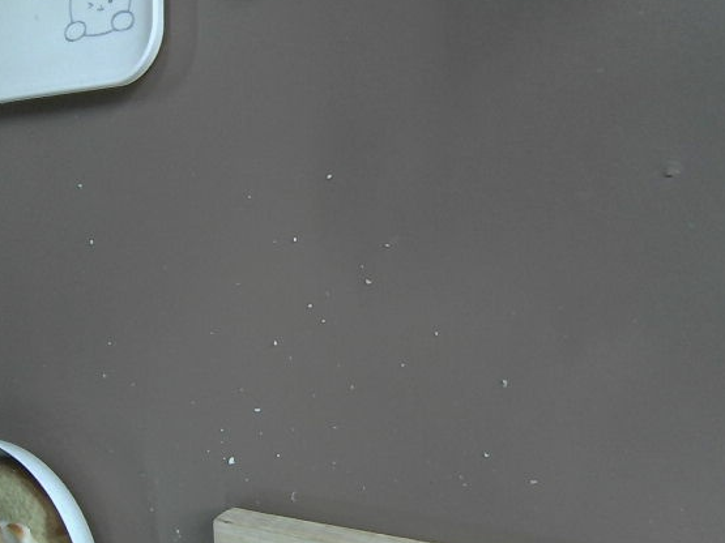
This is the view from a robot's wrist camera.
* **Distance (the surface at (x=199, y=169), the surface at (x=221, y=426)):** 151 mm
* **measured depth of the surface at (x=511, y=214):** 277 mm
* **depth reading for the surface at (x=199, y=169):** 354 mm
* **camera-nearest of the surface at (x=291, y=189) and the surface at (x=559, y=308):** the surface at (x=559, y=308)
